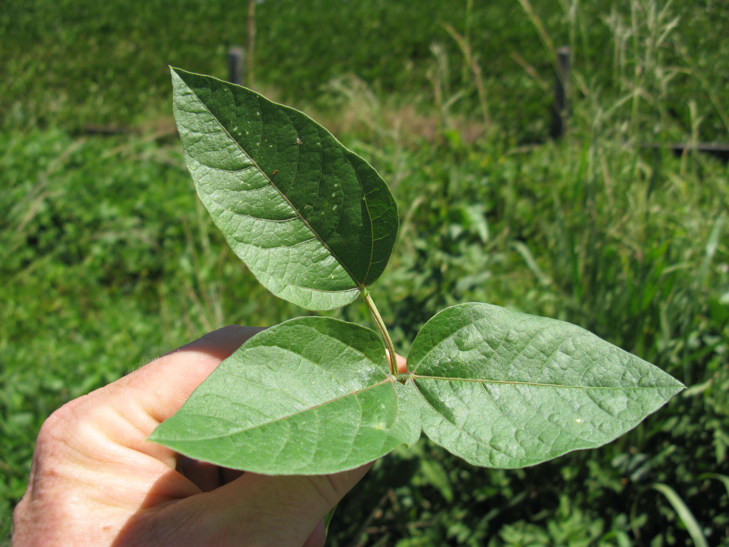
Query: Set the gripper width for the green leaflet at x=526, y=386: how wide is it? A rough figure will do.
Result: 5 cm
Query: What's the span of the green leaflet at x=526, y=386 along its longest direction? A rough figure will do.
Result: 10 cm
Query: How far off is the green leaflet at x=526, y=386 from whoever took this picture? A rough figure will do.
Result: 22 cm
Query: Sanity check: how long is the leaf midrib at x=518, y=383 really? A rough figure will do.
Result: 10 cm
